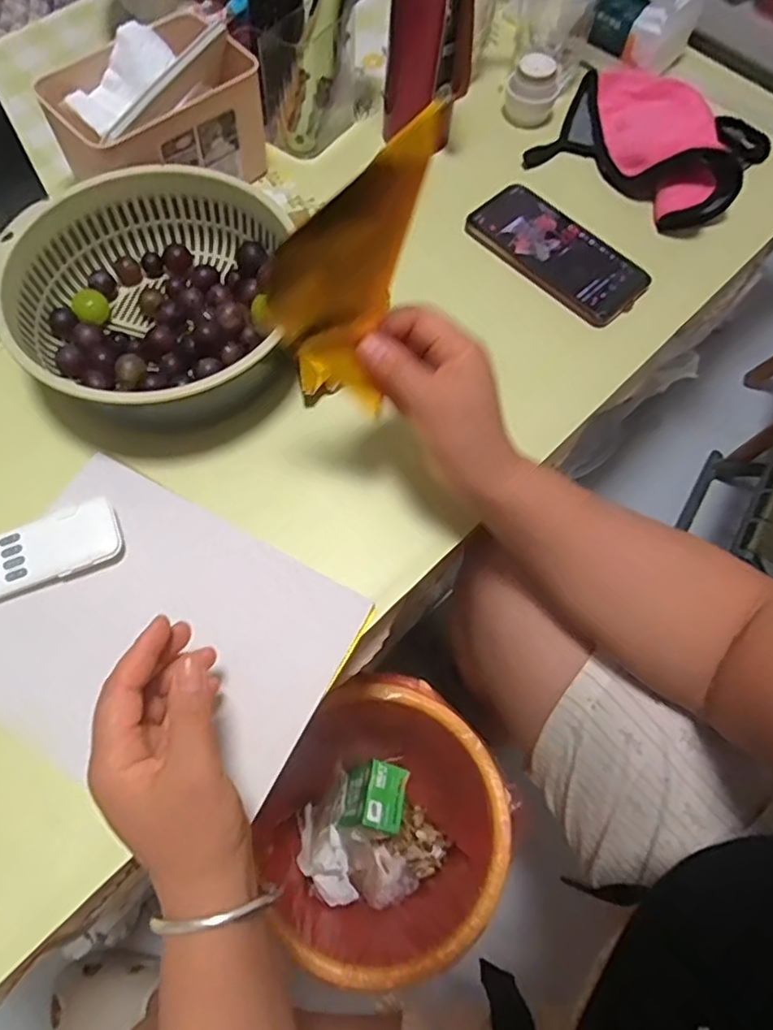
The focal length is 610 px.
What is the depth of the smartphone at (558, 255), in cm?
56.2
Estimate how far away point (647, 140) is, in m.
0.57
